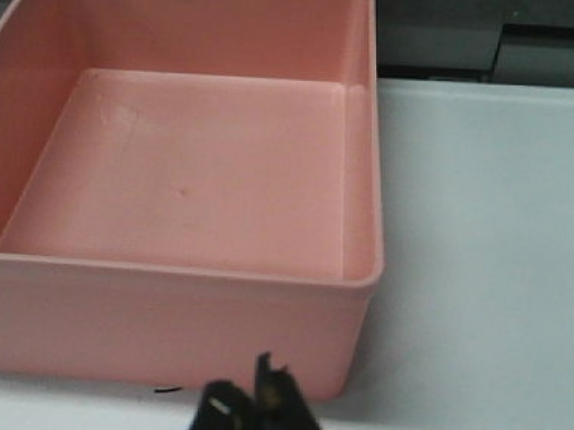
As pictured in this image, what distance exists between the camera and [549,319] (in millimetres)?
439

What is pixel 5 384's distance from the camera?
0.388m

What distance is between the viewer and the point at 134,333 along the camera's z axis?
352 millimetres

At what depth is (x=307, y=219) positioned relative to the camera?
48.8 cm

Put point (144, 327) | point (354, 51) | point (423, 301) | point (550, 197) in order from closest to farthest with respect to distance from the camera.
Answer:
point (144, 327) < point (423, 301) < point (550, 197) < point (354, 51)

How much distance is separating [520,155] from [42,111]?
348 millimetres

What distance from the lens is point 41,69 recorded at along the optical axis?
0.521m

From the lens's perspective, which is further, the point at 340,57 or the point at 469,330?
the point at 340,57

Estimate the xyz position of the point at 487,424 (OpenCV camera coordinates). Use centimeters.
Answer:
(10.2, 10.8, 38.5)

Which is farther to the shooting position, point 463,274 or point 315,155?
point 315,155

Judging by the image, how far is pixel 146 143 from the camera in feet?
1.771

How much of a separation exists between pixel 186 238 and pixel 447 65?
0.922ft

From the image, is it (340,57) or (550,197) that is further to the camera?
(340,57)

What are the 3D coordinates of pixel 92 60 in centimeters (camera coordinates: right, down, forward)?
(-16.0, -12.7, 60.1)

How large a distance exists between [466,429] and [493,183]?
0.202 metres

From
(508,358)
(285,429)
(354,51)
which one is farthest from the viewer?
(354,51)

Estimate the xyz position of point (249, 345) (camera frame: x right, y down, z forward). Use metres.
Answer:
(-0.018, 0.063, 0.353)

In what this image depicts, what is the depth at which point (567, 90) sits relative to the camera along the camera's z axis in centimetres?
61.3

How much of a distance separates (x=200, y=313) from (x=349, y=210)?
155mm

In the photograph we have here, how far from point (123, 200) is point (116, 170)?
0.106 feet

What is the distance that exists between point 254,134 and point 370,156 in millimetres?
184

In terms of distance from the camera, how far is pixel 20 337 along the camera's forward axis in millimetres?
363

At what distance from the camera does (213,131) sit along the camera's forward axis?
1.817 ft
